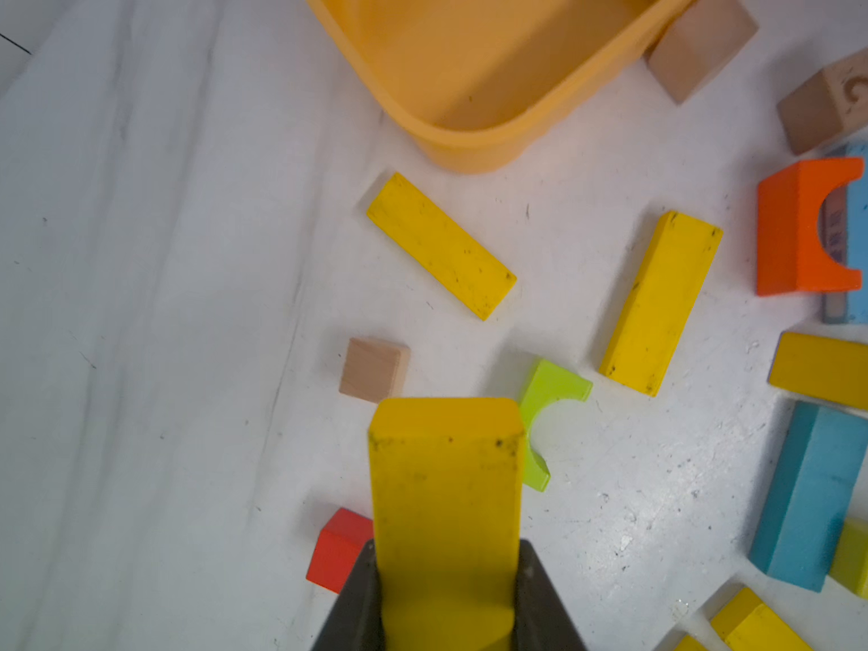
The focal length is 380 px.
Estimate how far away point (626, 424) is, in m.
0.222
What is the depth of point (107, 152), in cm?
24.5
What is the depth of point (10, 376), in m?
0.257
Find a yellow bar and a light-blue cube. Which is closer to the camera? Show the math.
Yellow bar: pixel (447, 447), depth ≈ 7.0 cm
Light-blue cube: pixel (791, 553), depth ≈ 20.2 cm
Compare the depths: 7.0 < 20.2
Answer: yellow bar
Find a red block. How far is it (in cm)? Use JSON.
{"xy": [349, 530], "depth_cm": 21.7}
